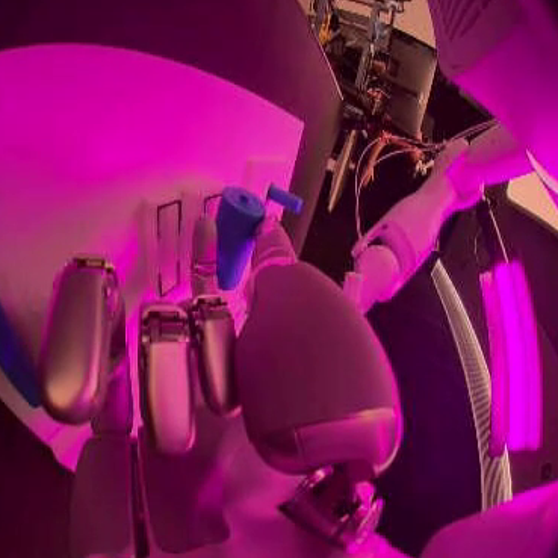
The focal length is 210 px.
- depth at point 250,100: 152 mm.
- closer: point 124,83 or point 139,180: Point 124,83.
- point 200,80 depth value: 98 mm.
